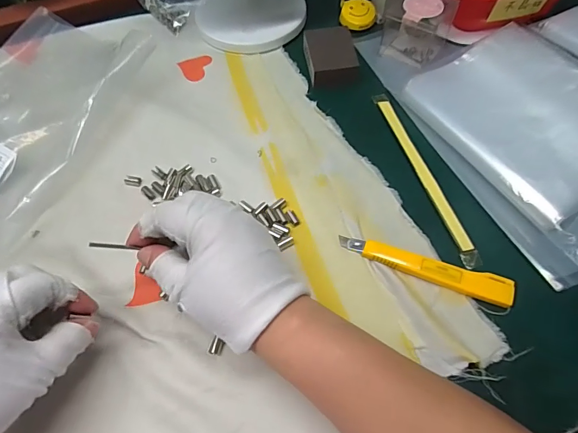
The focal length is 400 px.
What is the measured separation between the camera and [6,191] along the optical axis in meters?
0.361

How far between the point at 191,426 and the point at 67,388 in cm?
9.7

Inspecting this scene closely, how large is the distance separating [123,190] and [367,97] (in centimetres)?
26.6

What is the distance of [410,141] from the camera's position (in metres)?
0.395

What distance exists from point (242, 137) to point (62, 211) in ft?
0.598

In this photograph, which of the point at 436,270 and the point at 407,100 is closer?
the point at 436,270

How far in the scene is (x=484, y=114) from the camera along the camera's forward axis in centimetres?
39.4

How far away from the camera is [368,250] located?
0.328 meters

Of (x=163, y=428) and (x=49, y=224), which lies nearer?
(x=163, y=428)

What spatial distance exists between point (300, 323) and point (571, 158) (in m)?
0.290

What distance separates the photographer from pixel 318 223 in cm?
34.8

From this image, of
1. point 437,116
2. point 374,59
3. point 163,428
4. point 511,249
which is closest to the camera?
point 163,428

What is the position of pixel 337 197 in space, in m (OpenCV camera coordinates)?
(0.043, -0.017, 0.363)

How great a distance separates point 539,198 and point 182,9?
451 mm

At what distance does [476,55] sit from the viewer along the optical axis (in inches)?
16.51

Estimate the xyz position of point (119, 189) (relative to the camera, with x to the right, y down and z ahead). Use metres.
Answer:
(-0.160, -0.026, 0.371)

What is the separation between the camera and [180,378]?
283 mm

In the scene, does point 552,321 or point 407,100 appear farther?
point 407,100

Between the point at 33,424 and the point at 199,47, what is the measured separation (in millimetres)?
406

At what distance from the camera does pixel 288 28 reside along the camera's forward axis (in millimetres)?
474

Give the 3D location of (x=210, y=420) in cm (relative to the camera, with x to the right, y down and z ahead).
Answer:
(-5.3, 13.8, 26.8)

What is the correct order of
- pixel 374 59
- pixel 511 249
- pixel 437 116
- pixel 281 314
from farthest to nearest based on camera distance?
1. pixel 374 59
2. pixel 437 116
3. pixel 511 249
4. pixel 281 314

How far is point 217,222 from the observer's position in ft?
0.811
